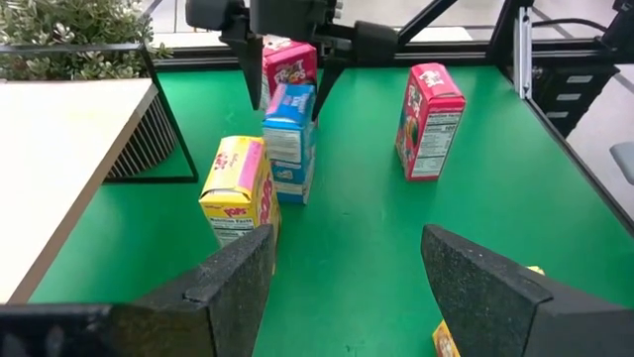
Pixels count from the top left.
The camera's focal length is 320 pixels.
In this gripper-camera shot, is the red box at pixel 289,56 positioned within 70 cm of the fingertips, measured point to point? Yes
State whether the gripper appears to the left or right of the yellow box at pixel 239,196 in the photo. Right
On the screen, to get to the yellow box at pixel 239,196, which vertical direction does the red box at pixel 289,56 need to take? Down
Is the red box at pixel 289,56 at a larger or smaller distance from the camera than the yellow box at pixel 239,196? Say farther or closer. Farther
